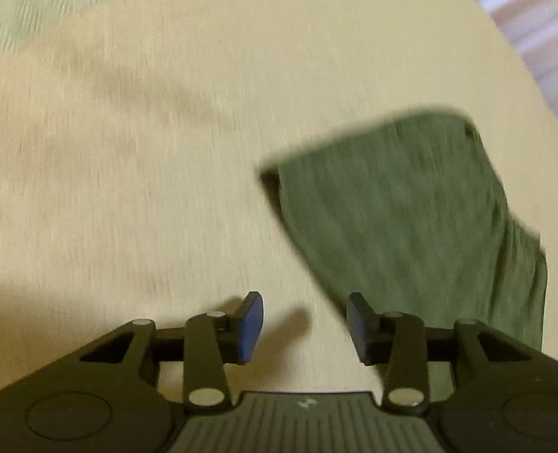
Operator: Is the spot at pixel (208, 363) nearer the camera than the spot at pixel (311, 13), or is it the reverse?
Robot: the spot at pixel (208, 363)
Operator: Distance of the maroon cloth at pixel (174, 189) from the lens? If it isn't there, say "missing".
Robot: missing
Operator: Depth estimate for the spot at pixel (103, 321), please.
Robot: 14.3 cm
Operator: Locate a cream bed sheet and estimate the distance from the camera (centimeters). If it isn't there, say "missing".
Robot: (153, 155), 17.8 cm
